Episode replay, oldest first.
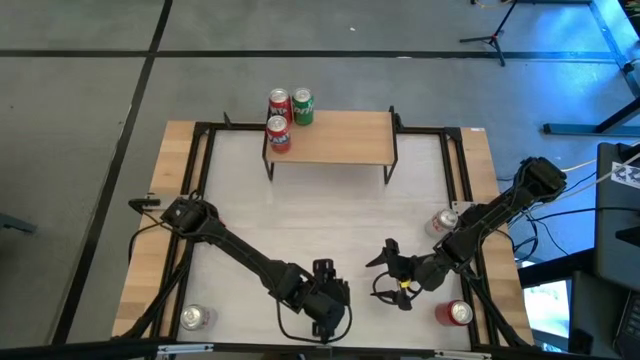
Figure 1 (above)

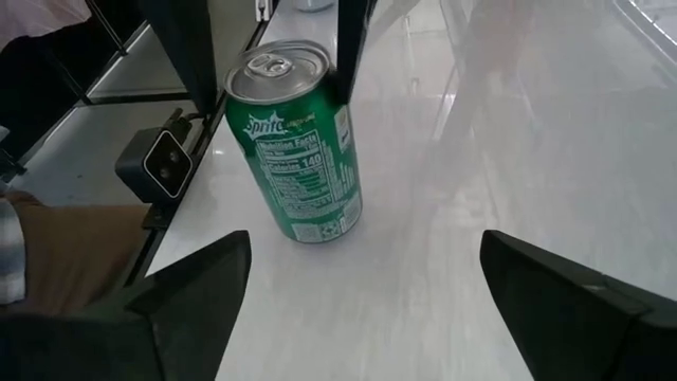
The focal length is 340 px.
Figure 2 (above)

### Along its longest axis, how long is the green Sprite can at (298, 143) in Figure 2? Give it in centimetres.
12.6 cm

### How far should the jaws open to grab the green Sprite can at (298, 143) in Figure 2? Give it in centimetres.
5.8 cm

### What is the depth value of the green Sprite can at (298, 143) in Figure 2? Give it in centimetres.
16.5 cm

